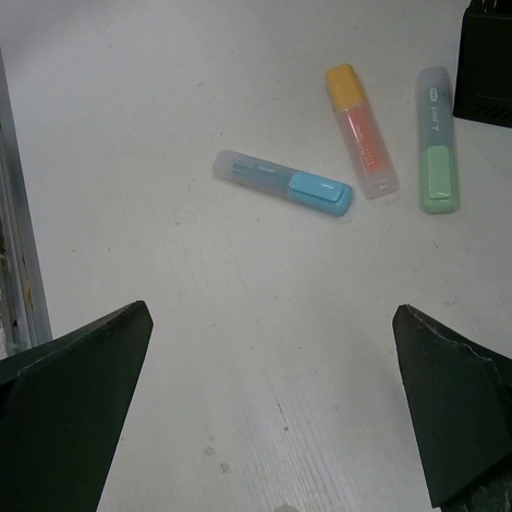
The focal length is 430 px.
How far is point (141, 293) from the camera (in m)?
0.340
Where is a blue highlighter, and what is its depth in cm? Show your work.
Pixel: (326, 195)
Edges: (278, 196), (287, 167)
Size in pixels = √((287 - 278)² + (196 - 167)²) = 30 px
Actual size ≈ 2.3 cm
Depth = focal length × actual size / size in pixels = 430 × 2.3 / 30 = 33.0 cm
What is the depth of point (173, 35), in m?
0.437
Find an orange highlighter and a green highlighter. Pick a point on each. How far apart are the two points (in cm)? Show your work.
Orange highlighter: pixel (374, 169), depth ≈ 30.5 cm
Green highlighter: pixel (439, 196), depth ≈ 28.2 cm
Difference across the image ≈ 4.5 cm
Depth difference = 30.5 - 28.2 = 2.3 cm
Distance = √(difference across the image² + depth difference²) = √(4.5² + 2.3²) = 5.1 cm
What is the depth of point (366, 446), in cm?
25.7
